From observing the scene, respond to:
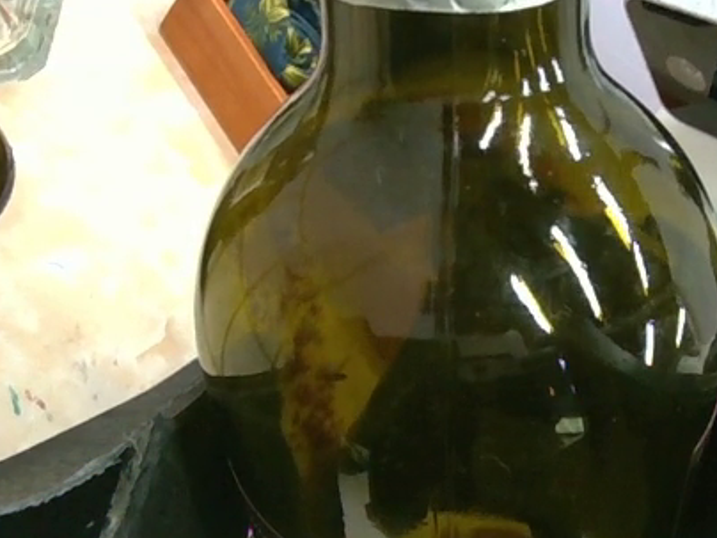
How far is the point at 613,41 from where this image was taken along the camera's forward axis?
54.8 centimetres

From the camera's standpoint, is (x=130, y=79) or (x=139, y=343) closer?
(x=139, y=343)

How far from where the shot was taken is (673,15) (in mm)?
136

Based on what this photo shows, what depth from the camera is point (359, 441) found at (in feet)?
0.270

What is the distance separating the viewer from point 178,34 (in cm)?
45.5

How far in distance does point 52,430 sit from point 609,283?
284 mm

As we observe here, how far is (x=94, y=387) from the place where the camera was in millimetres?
332

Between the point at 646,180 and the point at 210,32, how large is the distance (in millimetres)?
393

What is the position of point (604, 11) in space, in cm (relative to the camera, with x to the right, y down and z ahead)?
(18.3, -19.2, 54.6)

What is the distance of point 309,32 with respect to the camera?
454 millimetres

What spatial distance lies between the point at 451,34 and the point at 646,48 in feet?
0.321

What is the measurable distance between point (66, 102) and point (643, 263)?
1.228 ft

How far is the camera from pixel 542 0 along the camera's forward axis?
0.069 metres

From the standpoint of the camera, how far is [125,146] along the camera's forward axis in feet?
1.337

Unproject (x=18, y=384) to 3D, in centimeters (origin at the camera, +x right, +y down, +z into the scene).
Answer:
(-12.9, 4.4, 31.7)

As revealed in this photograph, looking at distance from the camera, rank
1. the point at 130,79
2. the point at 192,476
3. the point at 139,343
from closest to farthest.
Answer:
the point at 192,476, the point at 139,343, the point at 130,79

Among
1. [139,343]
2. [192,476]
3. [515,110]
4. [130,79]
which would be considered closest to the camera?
[515,110]

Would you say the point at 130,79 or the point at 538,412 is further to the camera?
the point at 130,79

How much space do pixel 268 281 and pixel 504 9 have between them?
3.7 centimetres

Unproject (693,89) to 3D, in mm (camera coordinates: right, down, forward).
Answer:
(68, -37, 148)

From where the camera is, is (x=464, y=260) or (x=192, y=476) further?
(x=192, y=476)

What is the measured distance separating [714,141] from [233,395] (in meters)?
0.118

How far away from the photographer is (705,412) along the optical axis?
93mm
